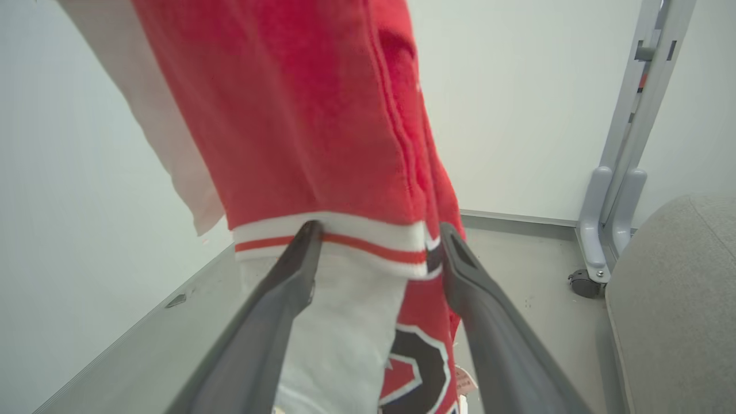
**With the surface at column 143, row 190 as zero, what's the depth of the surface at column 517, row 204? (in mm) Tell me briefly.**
The surface at column 517, row 204 sits 152 millimeters further back.

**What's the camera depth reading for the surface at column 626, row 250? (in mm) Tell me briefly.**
451 millimeters or so.

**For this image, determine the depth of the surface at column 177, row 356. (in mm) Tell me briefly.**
It's about 644 millimeters away.

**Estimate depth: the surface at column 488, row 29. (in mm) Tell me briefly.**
About 590 millimeters from the camera.

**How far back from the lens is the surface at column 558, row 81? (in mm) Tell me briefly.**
The camera is 589 millimeters from the surface at column 558, row 81.

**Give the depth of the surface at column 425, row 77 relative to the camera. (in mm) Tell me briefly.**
The surface at column 425, row 77 sits about 685 millimeters away.

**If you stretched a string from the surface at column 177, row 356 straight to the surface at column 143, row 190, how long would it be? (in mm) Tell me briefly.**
About 390 millimeters.

